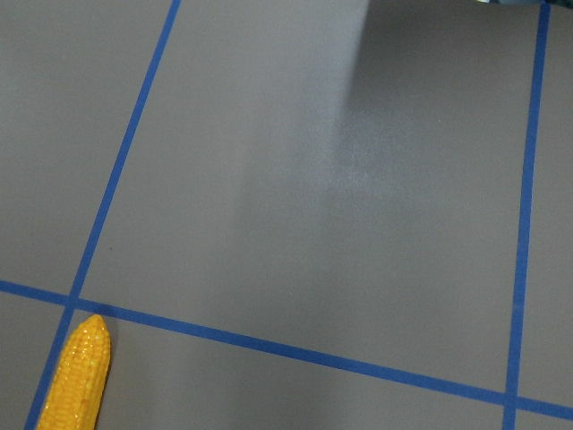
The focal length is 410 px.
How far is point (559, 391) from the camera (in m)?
0.349
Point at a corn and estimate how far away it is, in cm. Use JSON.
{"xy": [76, 390], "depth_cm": 33.6}
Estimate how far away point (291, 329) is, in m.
0.374
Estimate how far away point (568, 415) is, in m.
0.344
